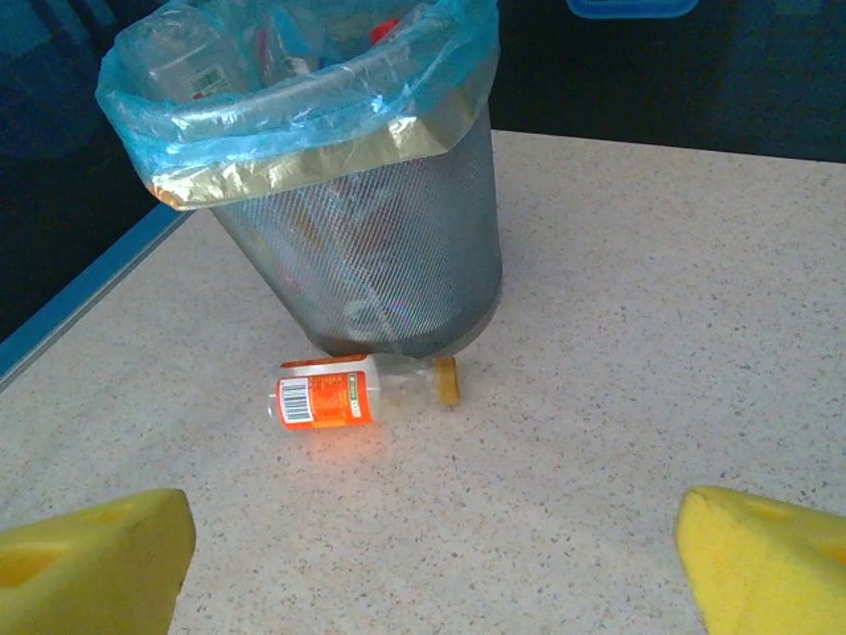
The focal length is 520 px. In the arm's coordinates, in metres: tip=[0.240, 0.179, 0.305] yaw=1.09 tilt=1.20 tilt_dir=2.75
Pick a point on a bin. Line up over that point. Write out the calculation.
Bin: pixel (385, 253)
Going straight down, the gripper lands: below the image
Offset right in the image: about -0.062 m
Offset up in the image: about 0.242 m
Image right, in the arm's axes = (cos(yaw), sin(yaw)) = (cos(1.09), sin(1.09)) = (0.462, 0.887)
Image up, in the arm's axes = (-sin(yaw), cos(yaw)) = (-0.887, 0.462)
Move = offset right * image right + offset up * image up = -0.062 * (0.462, 0.887) + 0.242 * (-0.887, 0.462) = (-0.243, 0.057) m
Target = tip + move = (0.240, 0.179) + (-0.243, 0.057) = (-0.003, 0.236) m
Distance to move = sqrt((-0.243)^2 + 0.057^2) = 0.250 m
Lined up before moving (within 0.02 m)? 0.250 >= 0.02, so no
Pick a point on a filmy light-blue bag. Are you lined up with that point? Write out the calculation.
Filmy light-blue bag: pixel (266, 107)
Going straight down, the gripper lands: below the image
Offset right in the image: about -0.087 m
Offset up in the image: about 0.219 m
Image right, in the arm's axes = (cos(yaw), sin(yaw)) = (cos(1.09), sin(1.09)) = (0.462, 0.887)
Image up, in the arm's axes = (-sin(yaw), cos(yaw)) = (-0.887, 0.462)
Move = offset right * image right + offset up * image up = -0.087 * (0.462, 0.887) + 0.219 * (-0.887, 0.462) = (-0.234, 0.024) m
Target = tip + move = (0.240, 0.179) + (-0.234, 0.024) = (0.006, 0.203) m
Distance to move = sqrt((-0.234)^2 + 0.024^2) = 0.235 m
Lined up (within 0.02 m)? 0.235 >= 0.02, so no
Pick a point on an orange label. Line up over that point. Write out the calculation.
Orange label: pixel (320, 401)
Going straight down, the gripper lands: below the image
Offset right in the image: about -0.142 m
Offset up in the image: about 0.193 m
Image right, in the arm's axes = (cos(yaw), sin(yaw)) = (cos(1.09), sin(1.09)) = (0.462, 0.887)
Image up, in the arm's axes = (-sin(yaw), cos(yaw)) = (-0.887, 0.462)
Move = offset right * image right + offset up * image up = -0.142 * (0.462, 0.887) + 0.193 * (-0.887, 0.462) = (-0.237, -0.037) m
Target = tip + move = (0.240, 0.179) + (-0.237, -0.037) = (0.003, 0.142) m
Distance to move = sqrt((-0.237)^2 + (-0.037)^2) = 0.240 m
Lined up before moving (within 0.02 m)? 0.240 >= 0.02, so no
